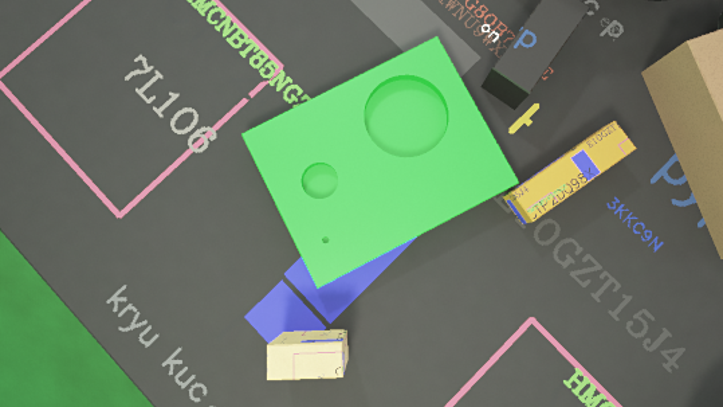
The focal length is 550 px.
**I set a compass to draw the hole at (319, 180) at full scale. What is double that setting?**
Approximately 2.2 cm.

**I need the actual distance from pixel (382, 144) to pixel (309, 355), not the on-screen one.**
Approximately 13.1 cm.

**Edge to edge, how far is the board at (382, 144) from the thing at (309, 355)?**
Approximately 2.6 cm.

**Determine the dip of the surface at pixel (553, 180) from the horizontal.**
Approximately 0°.

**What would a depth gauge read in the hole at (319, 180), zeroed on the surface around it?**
Approximately 0.8 cm.

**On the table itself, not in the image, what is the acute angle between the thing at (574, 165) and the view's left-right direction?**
Approximately 34°.

